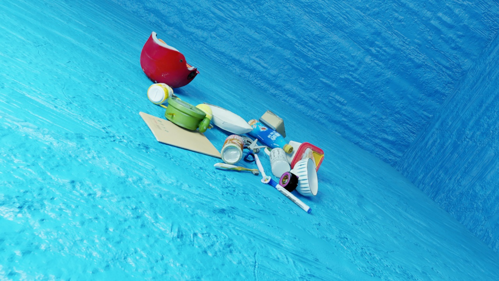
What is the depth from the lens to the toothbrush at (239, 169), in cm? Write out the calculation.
Opposite edges: (213, 165), (259, 172)
True size across the view ≈ 12.4 cm
Size in the image = √((259 - 213)² + (172 - 165)²) = 47 px
Focal length ≈ 360 px
Distance from the camera = focal length · true size / size in the image = 360 · 12.4 / 47 = 95.0 cm
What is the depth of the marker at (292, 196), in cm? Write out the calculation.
Opposite edges: (269, 180), (311, 211)
True size across the view ≈ 14.6 cm
Size in the image = √((311 - 269)² + (211 - 180)²) = 52 px
Distance from the camera = focal length · true size / size in the image = 360 · 14.6 / 52 = 101.1 cm
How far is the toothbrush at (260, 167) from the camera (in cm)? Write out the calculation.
Opposite edges: (253, 155), (269, 181)
True size across the view ≈ 9.3 cm
Size in the image = √((269 - 253)² + (181 - 155)²) = 31 px
Distance from the camera = focal length · true size / size in the image = 360 · 9.3 / 31 = 108.0 cm
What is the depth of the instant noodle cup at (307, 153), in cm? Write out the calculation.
Opposite edges: (286, 154), (323, 159)
True size across the view ≈ 13.9 cm
Size in the image = √((323 - 286)² + (159 - 154)²) = 37 px
Distance from the camera = focal length · true size / size in the image = 360 · 13.9 / 37 = 135.2 cm
